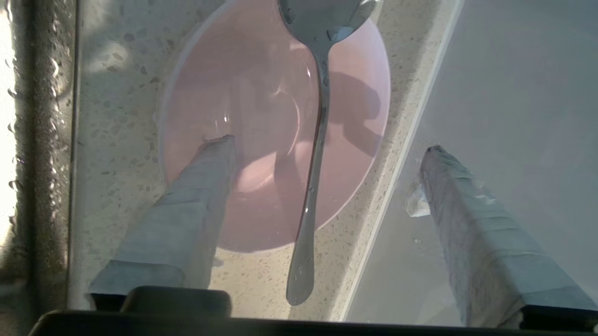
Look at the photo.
Find the depth of the spot at (238, 33). Give it in mm. No need to be exact. 143 millimeters.
How far apart are the spot at (230, 36) and the spot at (244, 43) in real space, point to point? Give it in mm. No need to be exact. 8 millimeters.
Check whether the distance from the camera to the spot at (244, 43) exceeds 400 millimeters. Reply YES or NO. NO.
